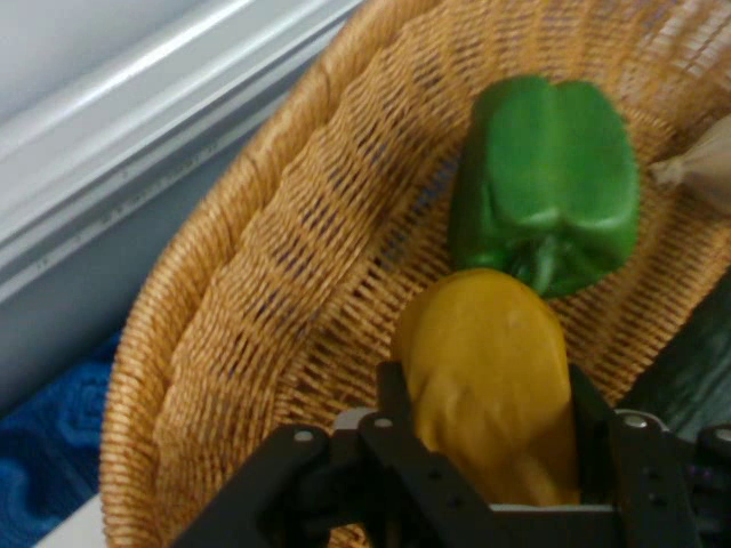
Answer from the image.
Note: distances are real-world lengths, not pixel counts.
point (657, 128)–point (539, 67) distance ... 6 cm
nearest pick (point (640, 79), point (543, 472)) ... point (543, 472)
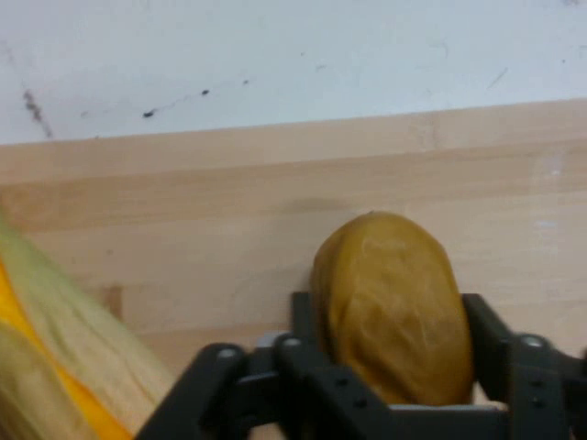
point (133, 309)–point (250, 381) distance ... 14 cm
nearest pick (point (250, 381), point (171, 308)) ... point (250, 381)
